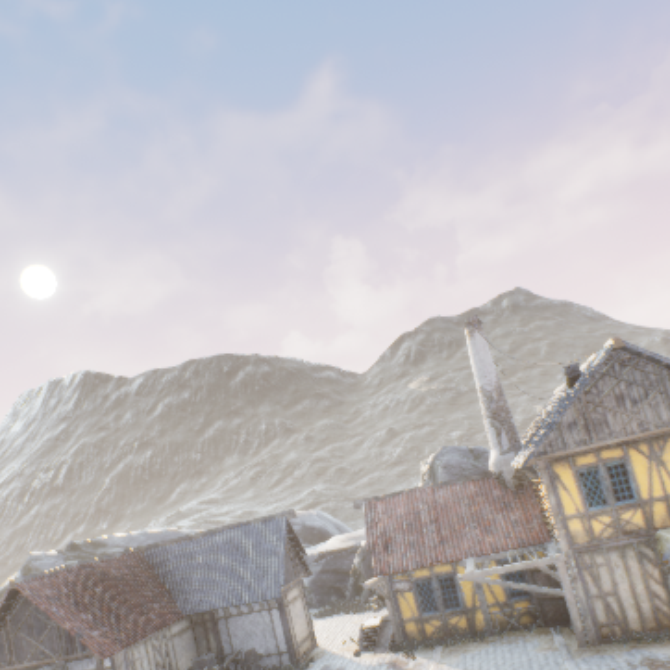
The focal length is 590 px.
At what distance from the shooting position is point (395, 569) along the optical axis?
71.2 ft

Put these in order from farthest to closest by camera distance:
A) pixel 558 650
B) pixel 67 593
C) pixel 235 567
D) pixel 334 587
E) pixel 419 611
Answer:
pixel 334 587
pixel 235 567
pixel 419 611
pixel 67 593
pixel 558 650

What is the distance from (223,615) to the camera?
22.8 meters

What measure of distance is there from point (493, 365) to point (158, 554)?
664 inches

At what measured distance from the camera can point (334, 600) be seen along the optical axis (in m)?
32.8

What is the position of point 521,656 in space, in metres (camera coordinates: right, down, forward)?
(5.94, 10.29, 17.78)

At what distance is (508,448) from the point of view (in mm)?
23547

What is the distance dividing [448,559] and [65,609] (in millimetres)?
13761

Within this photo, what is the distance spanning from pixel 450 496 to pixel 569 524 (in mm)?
6055

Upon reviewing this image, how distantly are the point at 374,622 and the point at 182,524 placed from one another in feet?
166

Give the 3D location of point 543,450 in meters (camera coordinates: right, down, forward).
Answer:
(6.54, 3.78, 18.70)

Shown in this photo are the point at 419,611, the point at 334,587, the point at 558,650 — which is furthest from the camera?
the point at 334,587

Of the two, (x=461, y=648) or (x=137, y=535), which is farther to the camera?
(x=137, y=535)

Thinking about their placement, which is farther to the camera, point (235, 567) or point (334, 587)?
point (334, 587)

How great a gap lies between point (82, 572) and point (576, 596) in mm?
17727

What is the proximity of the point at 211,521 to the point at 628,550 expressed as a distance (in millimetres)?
57949

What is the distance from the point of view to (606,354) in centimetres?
1831

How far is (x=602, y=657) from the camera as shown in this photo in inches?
639

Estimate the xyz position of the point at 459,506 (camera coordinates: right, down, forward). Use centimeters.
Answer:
(499, 699, 2324)

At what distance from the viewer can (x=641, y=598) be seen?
1741 centimetres

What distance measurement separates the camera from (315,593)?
33500 millimetres

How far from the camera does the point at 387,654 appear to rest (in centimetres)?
2095

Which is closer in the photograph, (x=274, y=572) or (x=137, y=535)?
(x=274, y=572)
